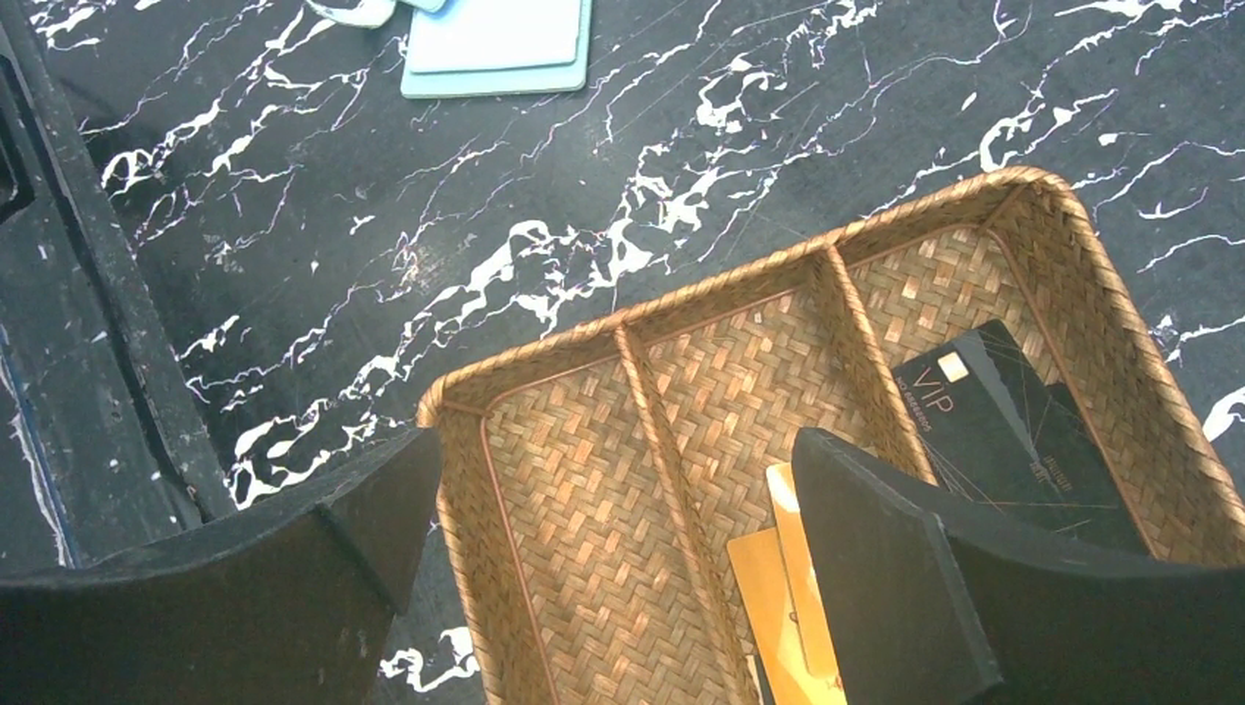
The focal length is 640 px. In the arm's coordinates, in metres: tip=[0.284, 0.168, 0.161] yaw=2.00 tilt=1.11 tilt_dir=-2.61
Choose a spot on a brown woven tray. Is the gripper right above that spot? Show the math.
Brown woven tray: pixel (620, 425)
Spot straight below the gripper: (642, 458)
Gap right in the image ≈ -0.019 m
Gap up in the image ≈ 0.019 m
Image right, in the arm's axes = (cos(yaw), sin(yaw)) = (cos(2.00), sin(2.00)) = (-0.416, 0.909)
Image up, in the arm's axes = (-sin(yaw), cos(yaw)) = (-0.909, -0.416)
Move = gap right · image right + gap up · image up = -0.019 · (-0.416, 0.909) + 0.019 · (-0.909, -0.416) = (-0.009, -0.025) m
Goal = tip + move = (0.284, 0.168) + (-0.009, -0.025) = (0.275, 0.143) m
Length of the move = √((-0.009)² + (-0.025)²) = 0.027 m
Lined up (within 0.02 m)? 0.027 ≥ 0.02, so no
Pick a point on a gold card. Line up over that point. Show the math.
Gold card: pixel (767, 594)
Spot straight below the gripper: (642, 458)
Gap right in the image ≈ 0.043 m
Gap up in the image ≈ -0.054 m
Image right, in the arm's axes = (cos(yaw), sin(yaw)) = (cos(2.00), sin(2.00)) = (-0.416, 0.909)
Image up, in the arm's axes = (-sin(yaw), cos(yaw)) = (-0.909, -0.416)
Move = gap right · image right + gap up · image up = 0.043 · (-0.416, 0.909) + (-0.054) · (-0.909, -0.416) = (0.031, 0.062) m
Goal = tip + move = (0.284, 0.168) + (0.031, 0.062) = (0.315, 0.230) m
Length of the move = √(0.031² + 0.062²) = 0.069 m
Lined up already (within 0.02 m)? 0.069 ≥ 0.02, so no
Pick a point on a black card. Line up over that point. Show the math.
Black card: pixel (1013, 454)
Spot straight below the gripper: (642, 458)
Gap right in the image ≈ 0.144 m
Gap up in the image ≈ 0.001 m
Image right, in the arm's axes = (cos(yaw), sin(yaw)) = (cos(2.00), sin(2.00)) = (-0.416, 0.909)
Image up, in the arm's axes = (-sin(yaw), cos(yaw)) = (-0.909, -0.416)
Move = gap right · image right + gap up · image up = 0.144 · (-0.416, 0.909) + 0.001 · (-0.909, -0.416) = (-0.061, 0.130) m
Goal = tip + move = (0.284, 0.168) + (-0.061, 0.130) = (0.223, 0.298) m
Length of the move = √((-0.061)² + 0.130²) = 0.144 m
Lined up already (within 0.02 m)? 0.144 ≥ 0.02, so no
